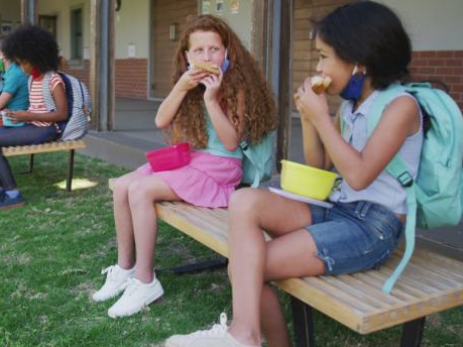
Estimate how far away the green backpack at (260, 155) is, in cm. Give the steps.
Endpoints: (275, 130), (242, 183)
True size ~ 27.2 cm
Apparent size = sqrt((275 - 242)**2 + (183 - 130)**2) = 62 px
Focal length ~ 660 px
Distance from the camera = focal length * true size / apparent size = 660 * 27.2 / 62 = 289.5 cm
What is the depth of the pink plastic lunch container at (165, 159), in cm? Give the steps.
Endpoints: (147, 162), (191, 151)
True size ~ 20.0 cm
Apparent size = sqrt((191 - 147)**2 + (162 - 151)**2) = 45 px
Distance from the camera = focal length * true size / apparent size = 660 * 20.0 / 45 = 293.3 cm
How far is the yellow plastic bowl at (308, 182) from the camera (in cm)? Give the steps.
Endpoints: (280, 174), (333, 188)
True size ~ 17.3 cm
Apparent size = sqrt((333 - 280)**2 + (188 - 174)**2) = 55 px
Distance from the camera = focal length * true size / apparent size = 660 * 17.3 / 55 = 207.6 cm
